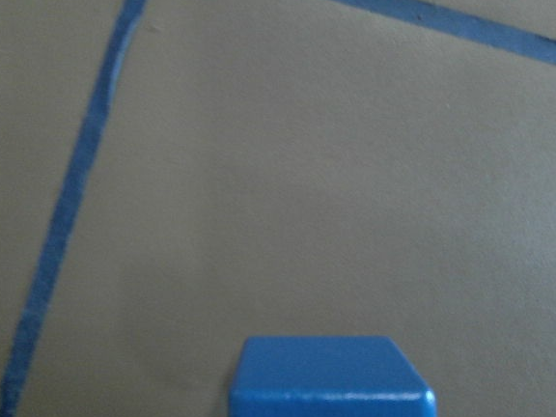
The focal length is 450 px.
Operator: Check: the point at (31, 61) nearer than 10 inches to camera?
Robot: Yes.
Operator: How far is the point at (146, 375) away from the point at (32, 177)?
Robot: 4.0 inches.
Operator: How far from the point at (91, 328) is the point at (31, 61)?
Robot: 4.9 inches.
